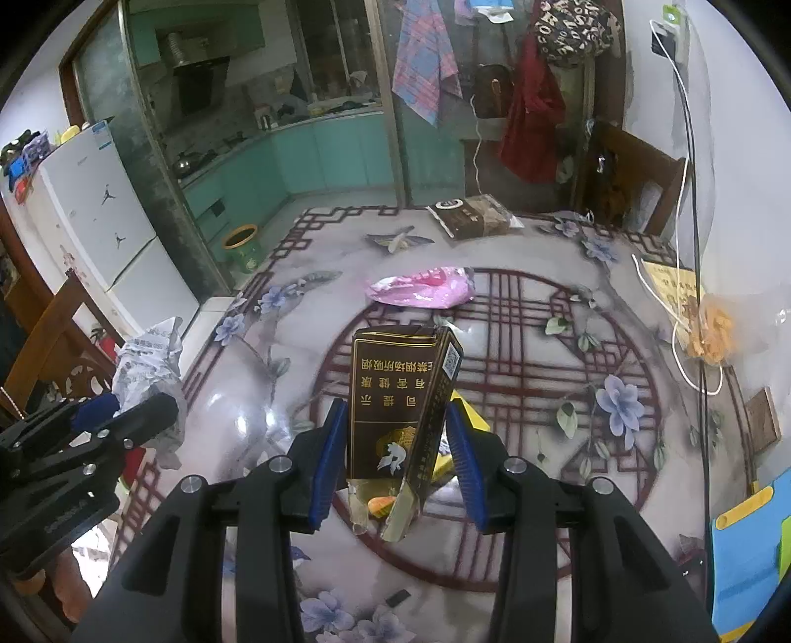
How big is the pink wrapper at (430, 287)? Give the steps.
Real size ≈ 13.9 cm
Edges: (367, 287), (474, 287)
Size in the image = 474 - 367 = 107 px
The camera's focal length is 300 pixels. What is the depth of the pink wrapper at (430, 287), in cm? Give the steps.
Distance from the camera = focal length × real size / size in the image = 300 × 13.9 / 107 = 39.0 cm
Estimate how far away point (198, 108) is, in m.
1.649
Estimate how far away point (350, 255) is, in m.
0.530
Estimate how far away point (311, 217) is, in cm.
65.7
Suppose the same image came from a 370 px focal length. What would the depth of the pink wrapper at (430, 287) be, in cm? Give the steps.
Distance from the camera = focal length × real size / size in the image = 370 × 13.9 / 107 = 48.1 cm
